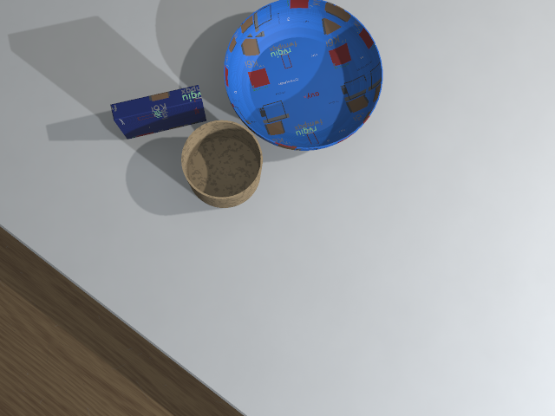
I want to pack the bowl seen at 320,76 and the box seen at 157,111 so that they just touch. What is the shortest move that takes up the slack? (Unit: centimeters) 2cm
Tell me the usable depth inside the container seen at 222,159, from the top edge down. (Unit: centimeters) 5cm
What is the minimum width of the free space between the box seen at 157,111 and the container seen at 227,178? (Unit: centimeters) 2cm
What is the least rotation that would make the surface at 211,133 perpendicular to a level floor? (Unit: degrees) 1 deg
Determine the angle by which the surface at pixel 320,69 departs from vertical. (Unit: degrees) 90 deg
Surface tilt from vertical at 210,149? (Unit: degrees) 90 deg
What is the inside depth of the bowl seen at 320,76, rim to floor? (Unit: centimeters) 3cm
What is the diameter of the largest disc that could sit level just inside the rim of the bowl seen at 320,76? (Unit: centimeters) 14cm
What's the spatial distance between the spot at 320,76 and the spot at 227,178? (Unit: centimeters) 13cm
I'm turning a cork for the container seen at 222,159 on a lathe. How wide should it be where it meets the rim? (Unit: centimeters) 7cm
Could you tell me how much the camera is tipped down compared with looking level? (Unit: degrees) 80 deg
